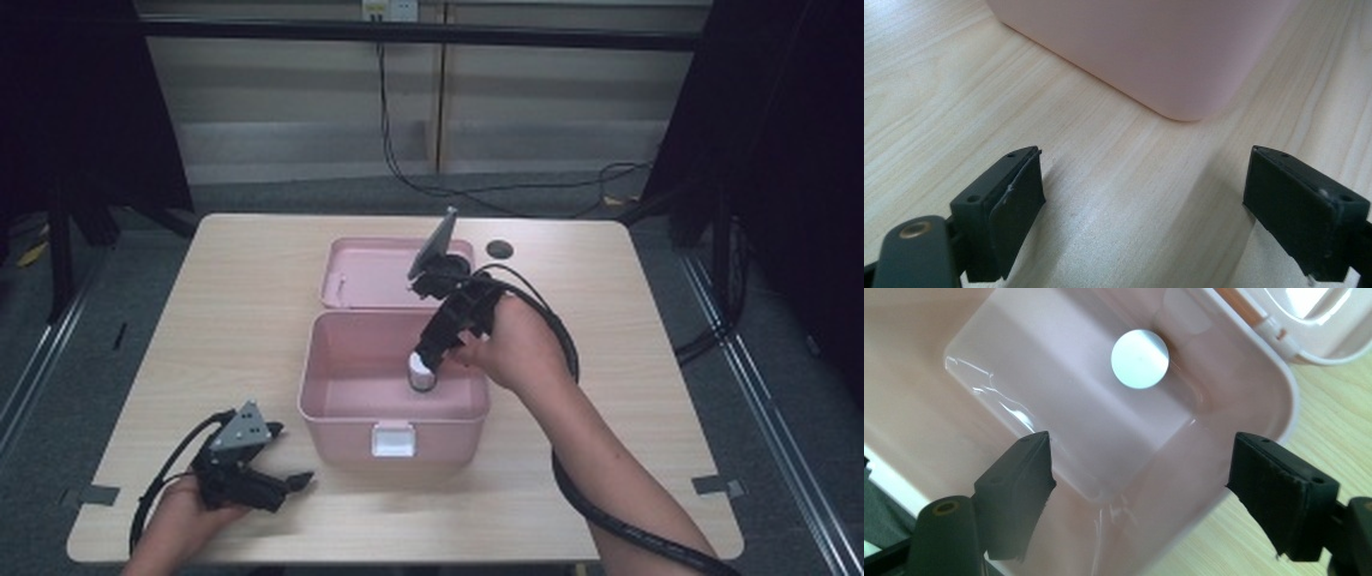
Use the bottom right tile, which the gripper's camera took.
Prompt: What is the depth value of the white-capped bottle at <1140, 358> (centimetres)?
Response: 18.0cm

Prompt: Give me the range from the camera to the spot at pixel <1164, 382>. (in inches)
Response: 9.3in

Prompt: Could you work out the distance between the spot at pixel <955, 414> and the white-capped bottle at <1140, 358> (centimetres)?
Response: 14.4cm

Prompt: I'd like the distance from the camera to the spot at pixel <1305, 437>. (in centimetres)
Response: 24.5cm

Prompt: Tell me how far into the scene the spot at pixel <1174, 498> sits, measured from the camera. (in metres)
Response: 0.158m

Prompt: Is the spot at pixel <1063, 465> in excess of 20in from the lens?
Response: Nope

